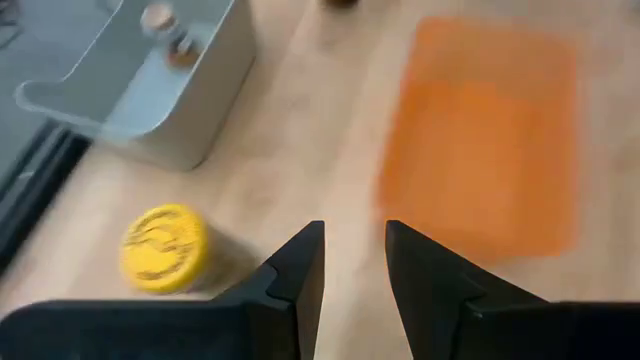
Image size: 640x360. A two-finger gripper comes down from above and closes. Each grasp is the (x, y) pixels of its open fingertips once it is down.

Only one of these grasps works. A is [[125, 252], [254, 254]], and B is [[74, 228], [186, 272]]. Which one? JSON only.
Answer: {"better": "A", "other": "finger_hits_object"}

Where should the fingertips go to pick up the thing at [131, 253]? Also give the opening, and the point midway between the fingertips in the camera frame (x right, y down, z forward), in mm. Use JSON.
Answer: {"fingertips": [[161, 313], [212, 204]], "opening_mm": 70, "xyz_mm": [-83, 45, 199]}

